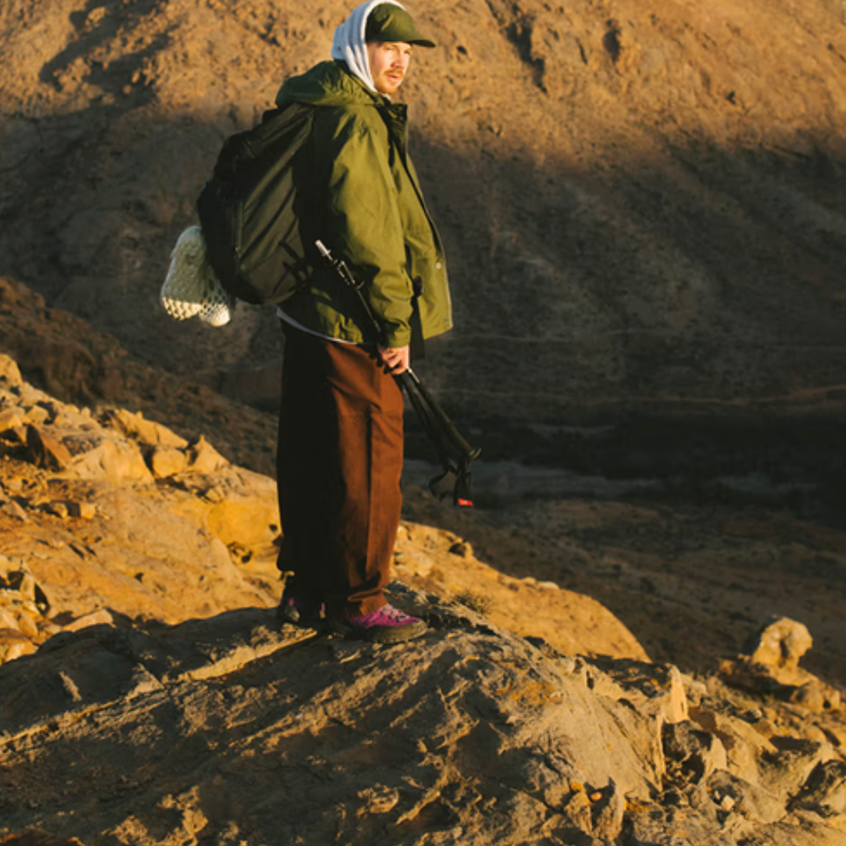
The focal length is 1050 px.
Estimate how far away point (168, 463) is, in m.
6.44
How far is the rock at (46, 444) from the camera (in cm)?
550.4
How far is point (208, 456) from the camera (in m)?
6.77
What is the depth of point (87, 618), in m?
4.03
